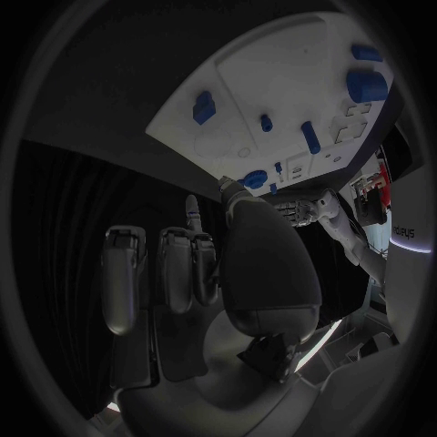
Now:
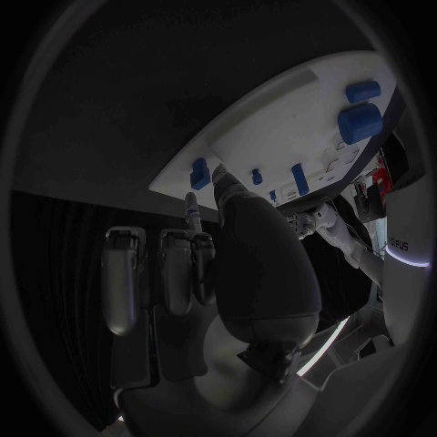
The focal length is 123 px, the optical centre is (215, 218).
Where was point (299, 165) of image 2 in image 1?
[309, 123]
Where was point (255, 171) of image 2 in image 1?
[264, 116]
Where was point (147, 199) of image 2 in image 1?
[142, 151]
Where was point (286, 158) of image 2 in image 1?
[296, 109]
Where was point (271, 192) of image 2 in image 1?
[277, 164]
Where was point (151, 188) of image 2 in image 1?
[148, 130]
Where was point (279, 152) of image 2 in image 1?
[289, 97]
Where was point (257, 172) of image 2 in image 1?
[266, 117]
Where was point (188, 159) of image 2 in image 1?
[191, 92]
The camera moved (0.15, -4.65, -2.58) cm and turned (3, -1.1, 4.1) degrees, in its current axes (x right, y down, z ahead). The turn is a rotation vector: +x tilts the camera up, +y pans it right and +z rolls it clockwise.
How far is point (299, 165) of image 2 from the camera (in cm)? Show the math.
Match in image 1: (309, 123)
Lens distortion: too large to triangulate
Estimated depth ~ 15.2 cm
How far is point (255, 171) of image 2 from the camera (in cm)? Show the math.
Match in image 1: (264, 116)
Lens distortion: too large to triangulate
Estimated depth ~ 15.3 cm
